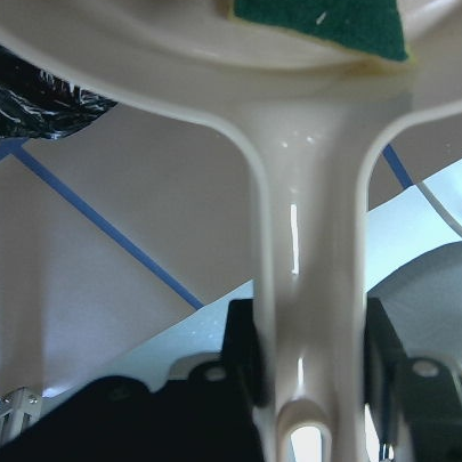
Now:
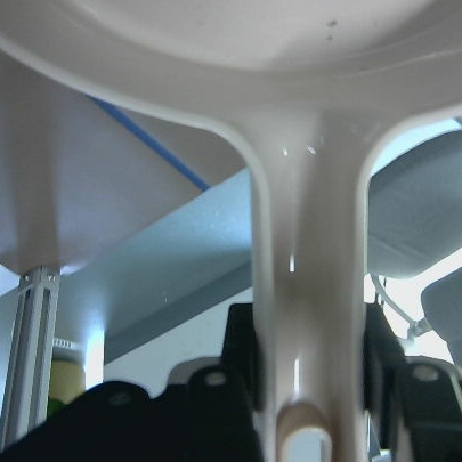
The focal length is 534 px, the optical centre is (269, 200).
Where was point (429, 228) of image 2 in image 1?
[435, 343]
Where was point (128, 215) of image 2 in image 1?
[117, 333]
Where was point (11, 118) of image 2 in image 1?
[5, 235]
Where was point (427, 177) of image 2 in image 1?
[429, 290]
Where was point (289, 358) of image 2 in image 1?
moved
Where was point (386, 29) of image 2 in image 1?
hidden
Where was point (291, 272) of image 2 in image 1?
moved
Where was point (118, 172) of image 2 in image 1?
[109, 290]
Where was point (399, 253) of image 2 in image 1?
hidden
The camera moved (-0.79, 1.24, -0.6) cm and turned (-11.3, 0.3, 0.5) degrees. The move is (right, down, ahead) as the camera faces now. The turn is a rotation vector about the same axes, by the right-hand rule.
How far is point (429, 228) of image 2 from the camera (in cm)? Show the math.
Same point in image 1: (435, 343)
Lens distortion: small
Without the rotation = (435, 343) rotated by (11.3, -0.3, -0.5) degrees = (427, 233)
Parallax in y = 233 - 228 = 5 px, too small to triangulate
Depth by eye ≈ 132.3 cm
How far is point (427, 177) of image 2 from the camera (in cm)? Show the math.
Same point in image 1: (429, 290)
Lens distortion: small
Without the rotation = (429, 290) rotated by (11.3, -0.3, -0.5) degrees = (424, 182)
Parallax in y = 182 - 177 = 5 px, too small to triangulate
Depth by eye ≈ 119.2 cm
